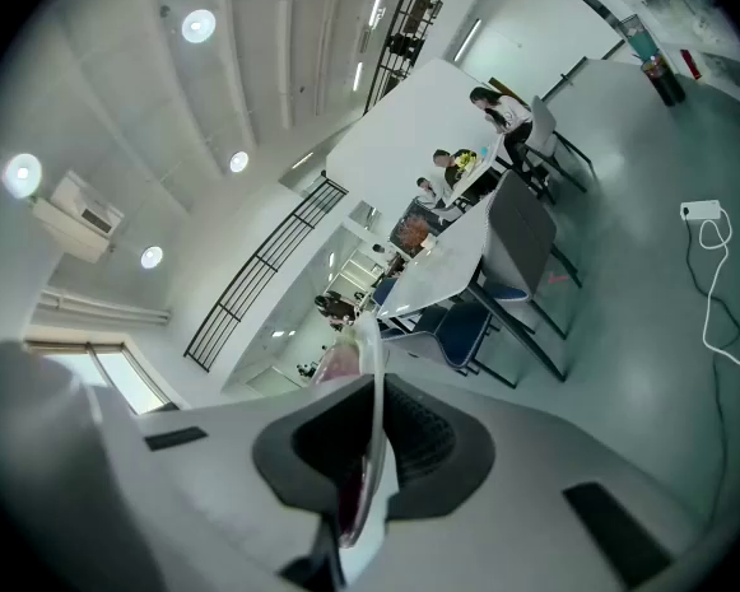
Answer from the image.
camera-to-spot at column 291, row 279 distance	4.71 meters
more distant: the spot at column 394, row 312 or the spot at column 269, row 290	the spot at column 269, row 290
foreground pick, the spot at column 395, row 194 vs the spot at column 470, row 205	the spot at column 470, row 205
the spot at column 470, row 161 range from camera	1.56 meters
